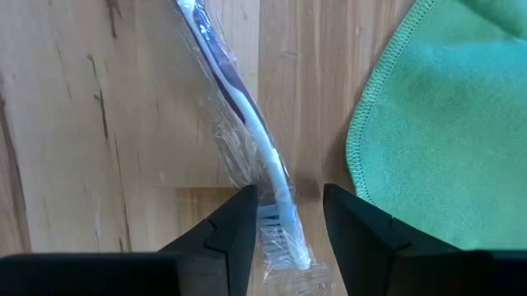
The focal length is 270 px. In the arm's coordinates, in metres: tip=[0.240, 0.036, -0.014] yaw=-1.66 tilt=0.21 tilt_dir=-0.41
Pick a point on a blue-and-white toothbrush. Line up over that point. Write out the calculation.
Blue-and-white toothbrush: at (286, 251)
Where the gripper would land: (294, 193)
Error right in the picture: about -0.005 m
Error up in the picture: about -0.021 m
Picture right, in the arm's axes = (cos(yaw), sin(yaw)) = (cos(-1.66), sin(-1.66)) = (-0.089, -0.996)
Picture up, in the arm's axes = (-sin(yaw), cos(yaw)) = (0.996, -0.089)
Move = error right * picture right + error up * picture up = -0.005 * (-0.089, -0.996) + (-0.021) * (0.996, -0.089) = (-0.020, 0.007) m
New position = tip + move = (0.240, 0.036) + (-0.020, 0.007) = (0.220, 0.043) m
Length of the move = sqrt((-0.020)^2 + 0.007^2) = 0.021 m
Lined up before the move (within 0.02 m)? 0.021 >= 0.02, so no
